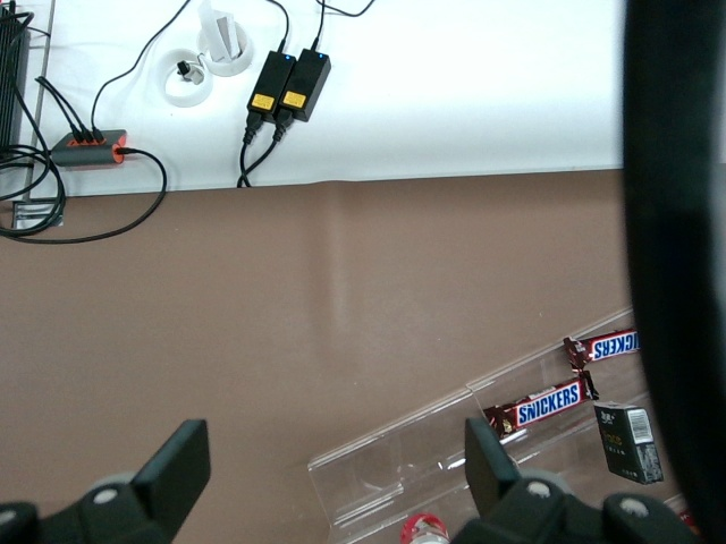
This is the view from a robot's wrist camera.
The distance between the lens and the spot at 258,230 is sixty-four centimetres.
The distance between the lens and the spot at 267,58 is sixty-seven centimetres.
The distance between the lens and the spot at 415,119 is sixty-six centimetres.
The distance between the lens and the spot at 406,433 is fifty-five centimetres.
